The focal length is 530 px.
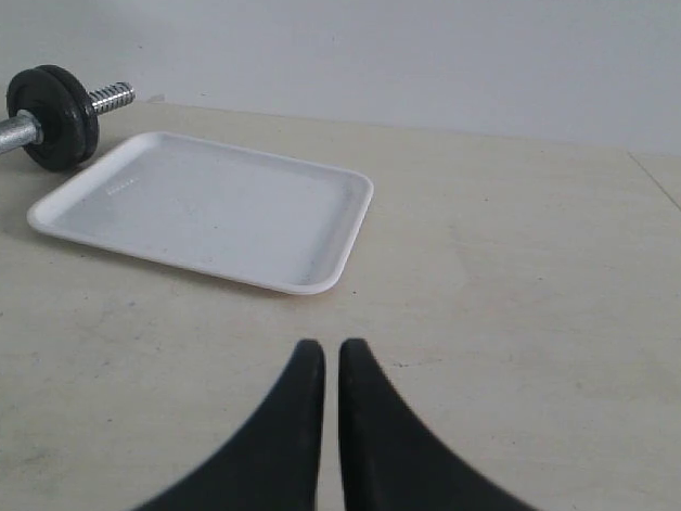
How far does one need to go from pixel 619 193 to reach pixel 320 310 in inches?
15.03

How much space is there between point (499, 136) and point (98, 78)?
0.50 m

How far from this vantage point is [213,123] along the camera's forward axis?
625mm

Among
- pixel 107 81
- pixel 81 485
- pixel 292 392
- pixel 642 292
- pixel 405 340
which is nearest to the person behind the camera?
pixel 292 392

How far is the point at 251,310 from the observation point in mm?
382

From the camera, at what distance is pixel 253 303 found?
388 millimetres

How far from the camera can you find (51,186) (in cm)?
49.0

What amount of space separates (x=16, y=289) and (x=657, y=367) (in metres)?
0.45

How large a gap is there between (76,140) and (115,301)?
196 millimetres

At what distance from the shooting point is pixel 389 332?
1.237 ft

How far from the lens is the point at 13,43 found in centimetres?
62.3

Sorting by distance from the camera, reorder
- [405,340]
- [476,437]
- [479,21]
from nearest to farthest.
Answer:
[476,437]
[405,340]
[479,21]

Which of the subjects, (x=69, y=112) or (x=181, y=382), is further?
(x=69, y=112)

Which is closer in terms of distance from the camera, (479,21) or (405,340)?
(405,340)

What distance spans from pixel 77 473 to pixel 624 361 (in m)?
0.35

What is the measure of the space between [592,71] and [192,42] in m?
0.46

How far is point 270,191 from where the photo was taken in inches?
20.19

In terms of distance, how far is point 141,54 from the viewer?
0.62 m

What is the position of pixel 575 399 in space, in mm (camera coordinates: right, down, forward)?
(149, 91, 346)

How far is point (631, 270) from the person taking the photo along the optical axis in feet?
1.53

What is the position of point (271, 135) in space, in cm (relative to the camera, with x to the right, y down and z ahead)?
(-8.0, -14.0, 61.5)

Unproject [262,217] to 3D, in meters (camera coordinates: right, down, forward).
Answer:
(-0.069, -0.034, 0.476)
